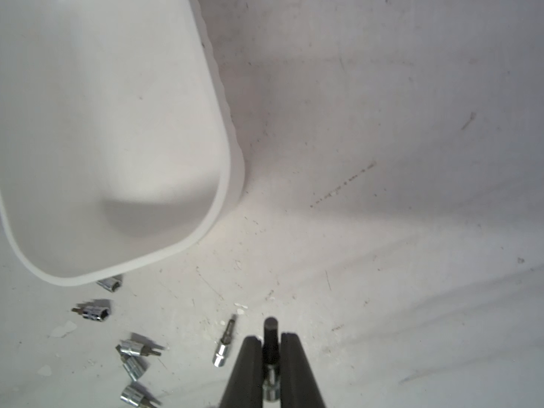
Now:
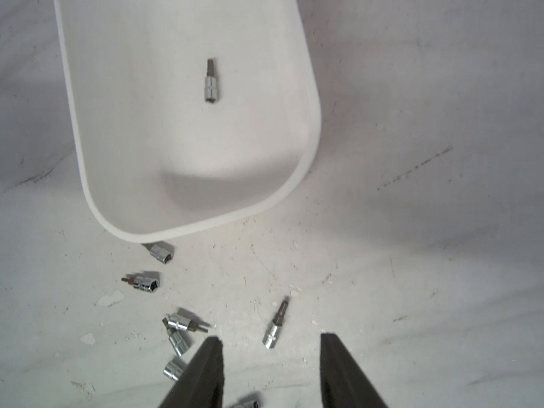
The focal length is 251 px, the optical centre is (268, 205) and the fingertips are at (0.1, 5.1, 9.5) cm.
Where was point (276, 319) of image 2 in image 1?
[223, 338]
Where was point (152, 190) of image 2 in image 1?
[93, 221]
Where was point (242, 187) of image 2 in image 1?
[181, 211]
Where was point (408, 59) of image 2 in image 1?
[332, 76]
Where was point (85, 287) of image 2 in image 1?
[37, 320]
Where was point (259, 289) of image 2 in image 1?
[207, 310]
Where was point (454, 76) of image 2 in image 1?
[375, 92]
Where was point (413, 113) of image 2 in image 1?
[339, 131]
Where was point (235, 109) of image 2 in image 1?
[162, 132]
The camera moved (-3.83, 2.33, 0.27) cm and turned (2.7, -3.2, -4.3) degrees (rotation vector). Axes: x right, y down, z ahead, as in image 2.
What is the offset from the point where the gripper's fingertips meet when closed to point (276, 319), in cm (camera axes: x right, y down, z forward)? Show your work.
In image 1: (223, 338)
Lens distortion: small
With the camera's turn undone = (223, 338) rotated by (-2.7, 3.2, 4.3) degrees = (226, 349)
Disparity in x = 226 − 276 = -50 px
Pixels from centre = 226 − 268 = -42 px
Depth = (focal length × move right − pixels from centre × move ahead) ÷ disparity = (251 × (-3.83) − (-42) × 0.27) ÷ (-50) = (-961.33 − (-11.34)) ÷ (-50) = -949.99 ÷ (-50) = 19.0 cm
Right of the camera ≈ 0.5 cm
Down from the camera ≈ 8.0 cm
From the fingertips = (right, down, depth) − fingertips = (0.5, 8.0, 19.0) − (0.1, 5.1, 9.5) = (0.4, 2.9, 9.5) cm
Between the fingers? no
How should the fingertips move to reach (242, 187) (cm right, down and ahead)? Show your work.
In image 1: (181, 211)
Lens distortion: small
With the camera's turn undone = (181, 211) rotated by (-2.7, 3.2, 4.3) degrees = (196, 217)
Disparity in x = 196 − 242 = -46 px
Pixels from centre = 196 − 268 = -72 px
Depth = (focal length × move right − pixels from centre × move ahead) ÷ disparity = (251 × (-3.83) − (-72) × 0.27) ÷ (-46) = (-961.33 − (-19.44)) ÷ (-46) = -941.89 ÷ (-46) = 20.5 cm
Right of the camera = (x − centre x) × depth ÷ focal length = (242 − 268) × 20.5 ÷ 251 = -2.1 cm
Down from the camera = (y − centre y) × depth ÷ focal length = (187 − 205) × 20.5 ÷ 251 = -1.5 cm
From the fingertips = (right, down, depth) − fingertips = (-2.1, -1.5, 20.5) − (0.1, 5.1, 9.5) = (-2.2, -6.6, 11.0) cm
Between the fingers? no
